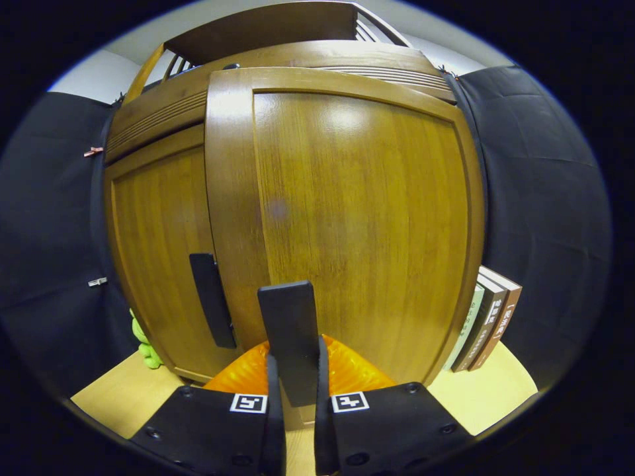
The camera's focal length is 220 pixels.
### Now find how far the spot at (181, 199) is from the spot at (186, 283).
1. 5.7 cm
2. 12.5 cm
2.

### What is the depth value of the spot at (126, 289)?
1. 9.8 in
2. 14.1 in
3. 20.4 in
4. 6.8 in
1.

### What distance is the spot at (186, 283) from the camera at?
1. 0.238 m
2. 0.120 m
1.

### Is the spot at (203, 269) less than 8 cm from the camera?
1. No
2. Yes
1.

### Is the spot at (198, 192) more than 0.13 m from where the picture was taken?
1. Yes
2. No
1.

